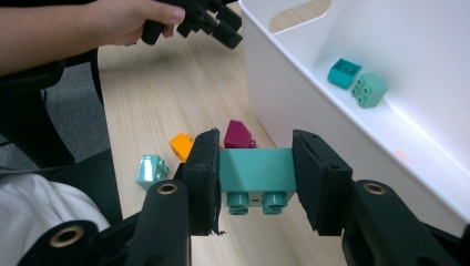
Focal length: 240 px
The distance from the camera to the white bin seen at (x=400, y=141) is 11.0 in.
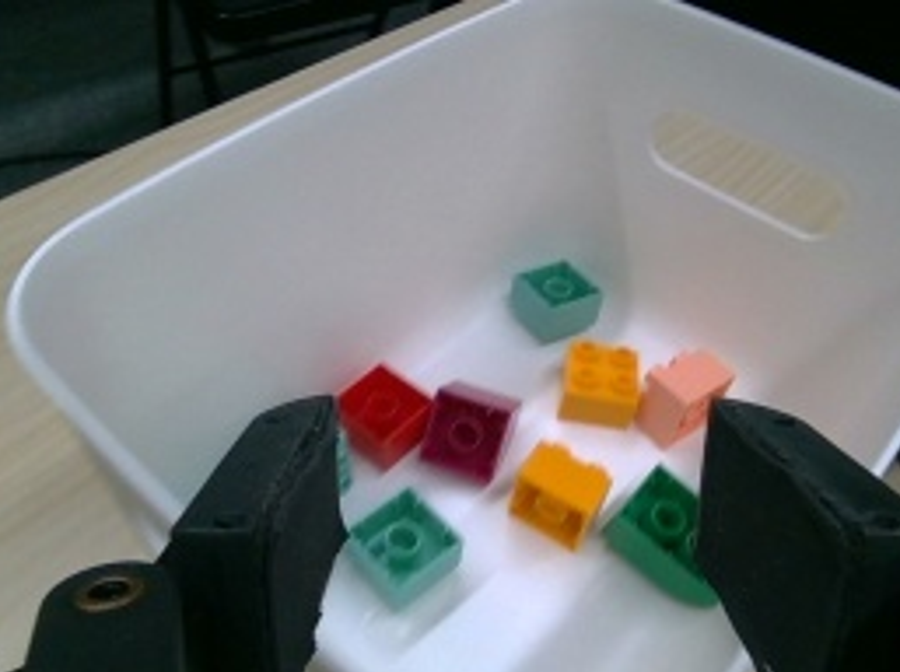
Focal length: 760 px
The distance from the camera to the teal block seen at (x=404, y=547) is 11.1 in.
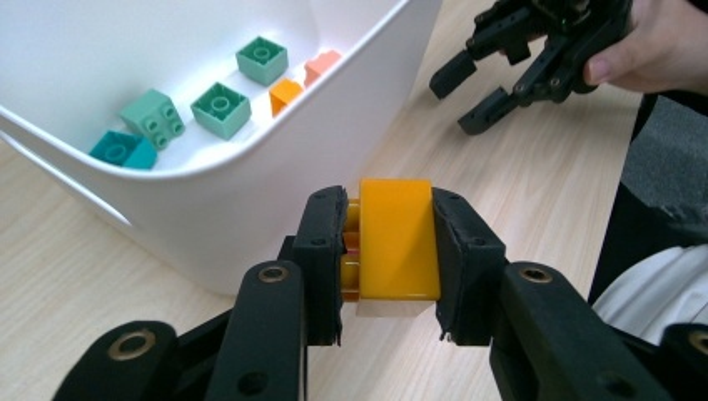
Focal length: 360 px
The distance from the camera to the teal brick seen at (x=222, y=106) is 11.2 in.
